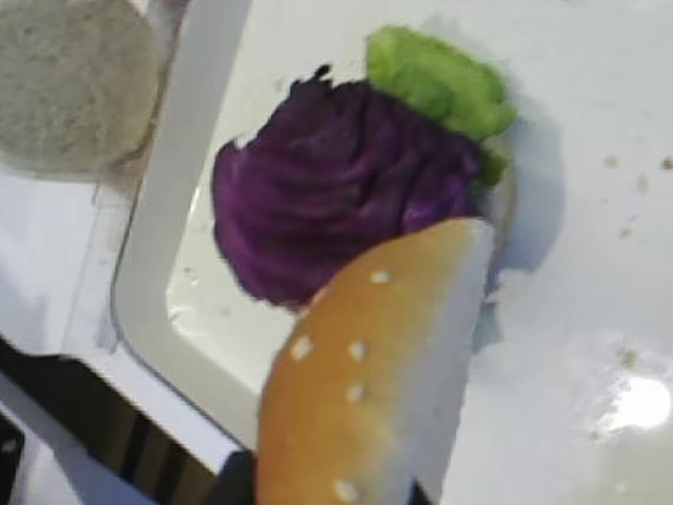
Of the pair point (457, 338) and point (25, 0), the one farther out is point (25, 0).
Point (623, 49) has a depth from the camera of 27 cm.
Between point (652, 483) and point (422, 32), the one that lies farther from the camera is point (422, 32).
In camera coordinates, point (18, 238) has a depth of 48 cm.
